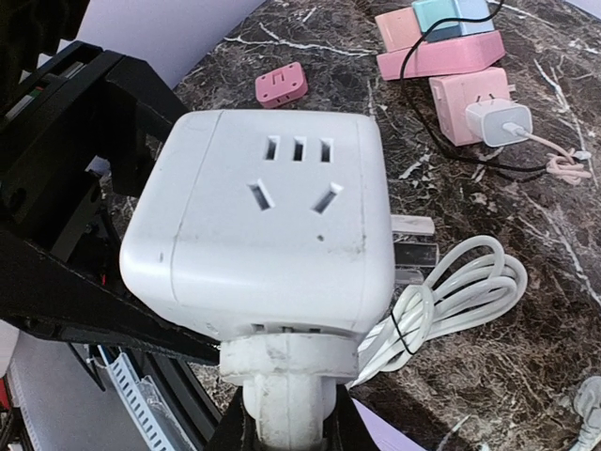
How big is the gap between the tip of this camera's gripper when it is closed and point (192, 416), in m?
0.283

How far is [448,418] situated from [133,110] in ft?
0.974

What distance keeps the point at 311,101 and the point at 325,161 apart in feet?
1.075

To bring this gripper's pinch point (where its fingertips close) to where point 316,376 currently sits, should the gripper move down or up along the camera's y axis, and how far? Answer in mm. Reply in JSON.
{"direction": "up", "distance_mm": 20}

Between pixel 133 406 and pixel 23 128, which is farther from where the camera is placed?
pixel 133 406

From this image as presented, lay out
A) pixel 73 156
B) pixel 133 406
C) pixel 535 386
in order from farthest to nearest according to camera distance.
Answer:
pixel 133 406
pixel 535 386
pixel 73 156

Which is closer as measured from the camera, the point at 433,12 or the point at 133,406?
the point at 433,12

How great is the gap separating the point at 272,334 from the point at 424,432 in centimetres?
24.5

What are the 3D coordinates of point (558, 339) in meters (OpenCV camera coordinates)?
(0.225, 0.096, 0.195)

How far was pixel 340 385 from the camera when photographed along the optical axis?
84 millimetres

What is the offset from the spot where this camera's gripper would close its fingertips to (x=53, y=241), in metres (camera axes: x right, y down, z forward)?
(-0.090, -0.046, 0.005)

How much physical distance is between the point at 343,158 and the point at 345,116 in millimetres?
15

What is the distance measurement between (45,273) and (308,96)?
0.366 meters

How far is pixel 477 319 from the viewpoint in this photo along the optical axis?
22.0 centimetres

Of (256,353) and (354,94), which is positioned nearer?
(256,353)

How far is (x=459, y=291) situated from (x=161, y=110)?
23.1 cm

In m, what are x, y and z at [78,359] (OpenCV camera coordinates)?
(-0.251, 0.157, 0.300)

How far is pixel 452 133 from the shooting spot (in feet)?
0.818

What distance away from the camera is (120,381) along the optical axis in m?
0.353

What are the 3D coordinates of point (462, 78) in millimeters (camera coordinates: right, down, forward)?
(138, -119, 217)

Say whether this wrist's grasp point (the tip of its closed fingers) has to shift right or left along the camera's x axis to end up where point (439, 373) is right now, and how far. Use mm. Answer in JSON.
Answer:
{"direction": "right", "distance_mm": 123}

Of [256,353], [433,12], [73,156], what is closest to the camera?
[256,353]

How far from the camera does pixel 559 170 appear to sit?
0.467 feet

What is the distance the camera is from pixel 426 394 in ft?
0.750

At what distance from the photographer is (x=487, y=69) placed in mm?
215

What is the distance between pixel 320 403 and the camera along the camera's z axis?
0.063 meters

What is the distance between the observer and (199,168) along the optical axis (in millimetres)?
71
